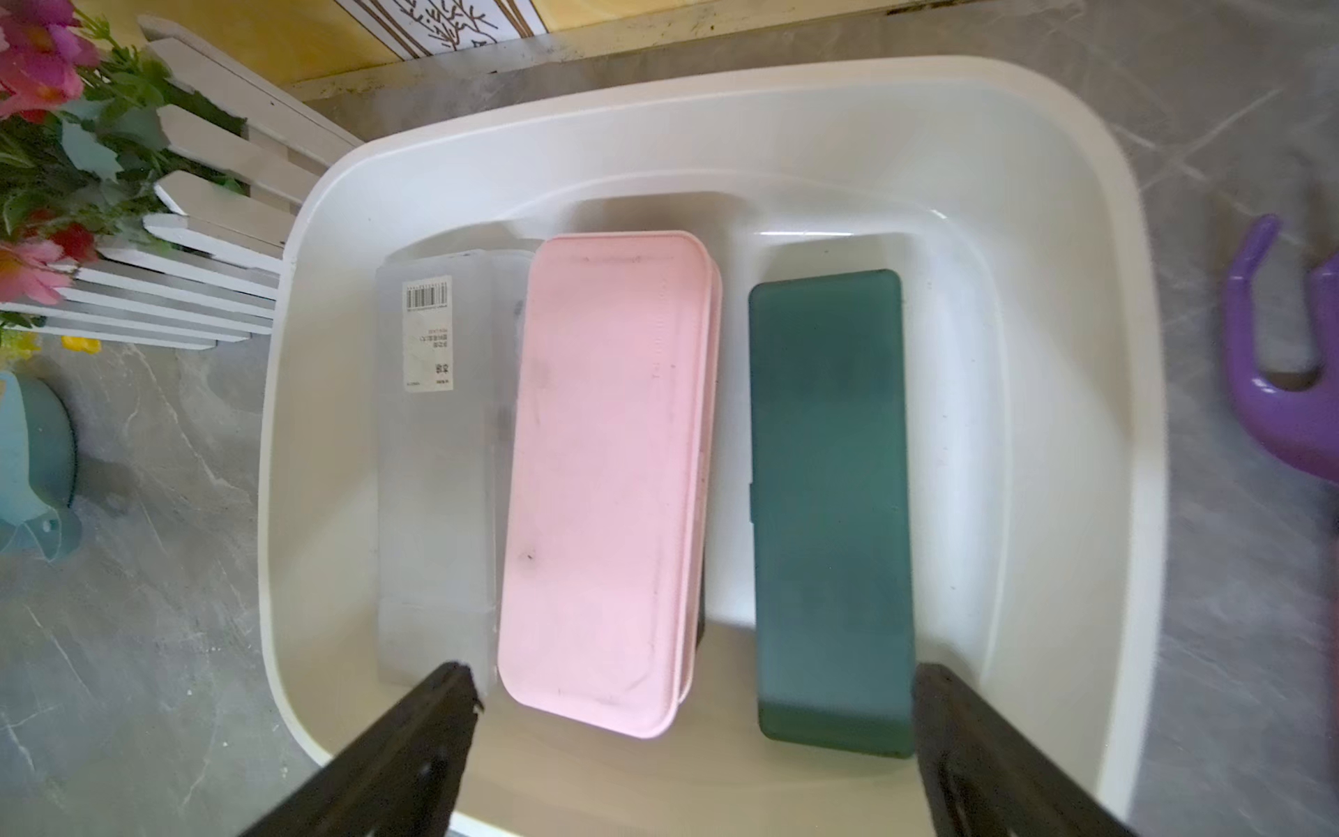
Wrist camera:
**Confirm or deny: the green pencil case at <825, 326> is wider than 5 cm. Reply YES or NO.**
YES

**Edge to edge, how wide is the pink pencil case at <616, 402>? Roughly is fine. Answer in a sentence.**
The true width of the pink pencil case at <616, 402> is 9 cm.

